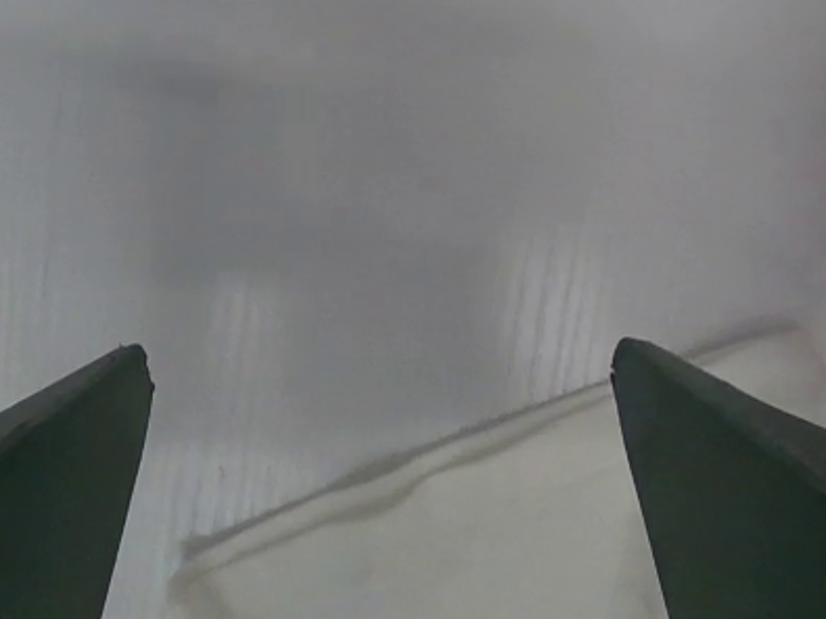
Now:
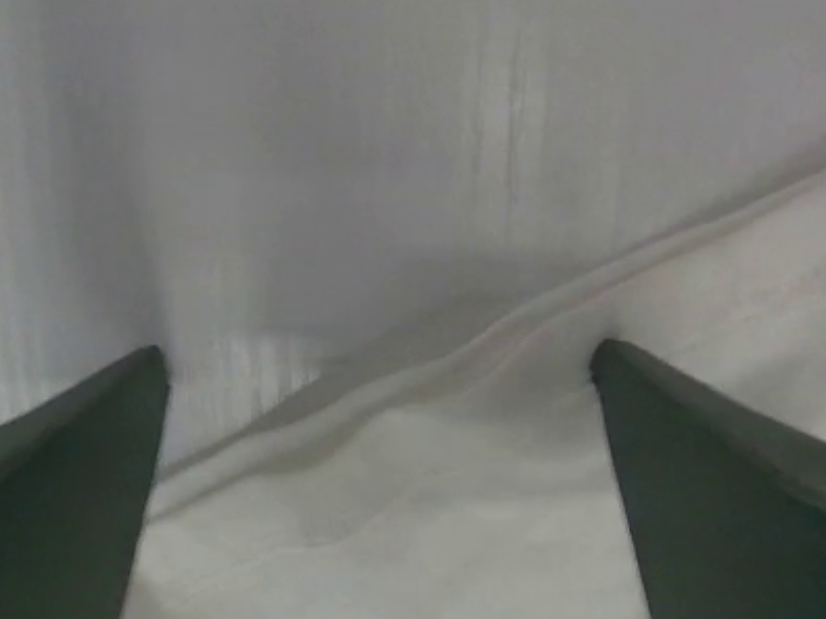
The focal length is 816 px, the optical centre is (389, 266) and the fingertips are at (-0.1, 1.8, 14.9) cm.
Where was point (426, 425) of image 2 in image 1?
[464, 488]
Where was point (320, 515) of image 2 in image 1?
[374, 560]
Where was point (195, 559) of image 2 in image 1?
[269, 591]
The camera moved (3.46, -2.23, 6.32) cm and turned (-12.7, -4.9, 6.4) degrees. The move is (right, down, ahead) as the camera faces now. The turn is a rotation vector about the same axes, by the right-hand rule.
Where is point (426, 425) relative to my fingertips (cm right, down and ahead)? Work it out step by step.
Same point in image 1: (464, 488)
Lens distortion: small
With the camera's turn undone = (464, 488) rotated by (12.7, 4.9, -6.4) degrees = (545, 290)
Disparity in y = 290 - 425 = -135 px
Pixels from centre = 290 - 266 = 24 px
Depth = (focal length * move down - pixels from centre * move ahead) / disparity = (816 * (-2.23) - 24 * 6.32) / (-135) = (-1819.68 - 151.68) / (-135) = -1971.36 / (-135) = 14.6 cm
Right of the camera = (x - centre x) * depth / focal length = (426 - 389) * 14.6 / 816 = 0.7 cm
Down from the camera = (y - centre y) * depth / focal length = (425 - 266) * 14.6 / 816 = 2.8 cm
From the fingertips = (right, down, depth) - fingertips = (0.7, 2.8, 14.6) - (-0.1, 1.8, 14.9) = (0.8, 1.0, -0.3) cm
Between the fingers? yes
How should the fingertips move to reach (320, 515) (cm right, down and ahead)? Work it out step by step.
Same point in image 1: (374, 560)
Lens distortion: small
With the camera's turn undone = (374, 560) rotated by (12.7, 4.9, -6.4) degrees = (464, 365)
Disparity in y = 365 - 515 = -150 px
Pixels from centre = 365 - 266 = 99 px
Depth = (focal length * move down - pixels from centre * move ahead) / disparity = (816 * (-2.23) - 99 * 6.32) / (-150) = (-1819.68 - 625.68) / (-150) = -2445.36 / (-150) = 16.3 cm
Right of the camera = (x - centre x) * depth / focal length = (320 - 389) * 16.3 / 816 = -1.4 cm
Down from the camera = (y - centre y) * depth / focal length = (515 - 266) * 16.3 / 816 = 5.0 cm
From the fingertips = (right, down, depth) - fingertips = (-1.4, 5.0, 16.3) - (-0.1, 1.8, 14.9) = (-1.3, 3.2, 1.4) cm
Between the fingers? no
